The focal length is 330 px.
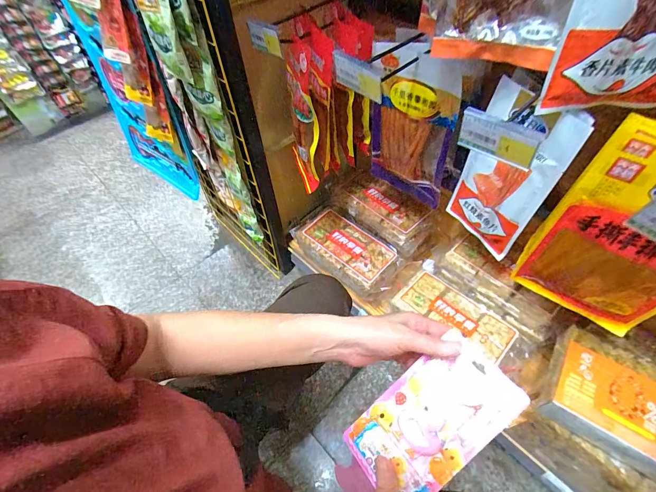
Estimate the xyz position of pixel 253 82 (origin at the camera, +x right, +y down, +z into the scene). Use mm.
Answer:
(-146, -319, 653)

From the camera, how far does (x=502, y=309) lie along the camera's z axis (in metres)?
0.727

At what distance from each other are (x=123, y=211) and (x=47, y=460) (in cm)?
136.5

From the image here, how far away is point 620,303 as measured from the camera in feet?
1.588

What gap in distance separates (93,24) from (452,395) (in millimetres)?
1019

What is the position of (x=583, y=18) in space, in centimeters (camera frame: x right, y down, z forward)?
(25.3, -22.6, 33.1)

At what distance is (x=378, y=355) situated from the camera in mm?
352

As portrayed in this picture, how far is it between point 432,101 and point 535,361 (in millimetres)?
628

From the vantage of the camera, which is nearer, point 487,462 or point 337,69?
point 337,69

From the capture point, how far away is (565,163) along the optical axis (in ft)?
1.412

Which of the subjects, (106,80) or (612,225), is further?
(106,80)

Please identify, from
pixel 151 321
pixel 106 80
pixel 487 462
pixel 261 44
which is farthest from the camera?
pixel 106 80

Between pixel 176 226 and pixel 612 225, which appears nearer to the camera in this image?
pixel 612 225

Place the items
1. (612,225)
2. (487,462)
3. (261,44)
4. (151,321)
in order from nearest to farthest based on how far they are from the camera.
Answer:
1. (151,321)
2. (612,225)
3. (261,44)
4. (487,462)

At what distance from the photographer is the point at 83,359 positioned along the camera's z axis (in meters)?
0.225

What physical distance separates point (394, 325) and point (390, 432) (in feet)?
0.380

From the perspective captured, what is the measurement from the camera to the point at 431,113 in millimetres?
560

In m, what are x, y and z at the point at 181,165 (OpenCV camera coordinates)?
(-0.395, -0.218, 0.904)

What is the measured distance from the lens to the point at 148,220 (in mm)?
1315

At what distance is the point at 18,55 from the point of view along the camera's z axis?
1580 mm

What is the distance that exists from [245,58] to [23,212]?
1.450 meters

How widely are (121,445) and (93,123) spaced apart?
215.2cm

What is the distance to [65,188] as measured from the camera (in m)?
1.514
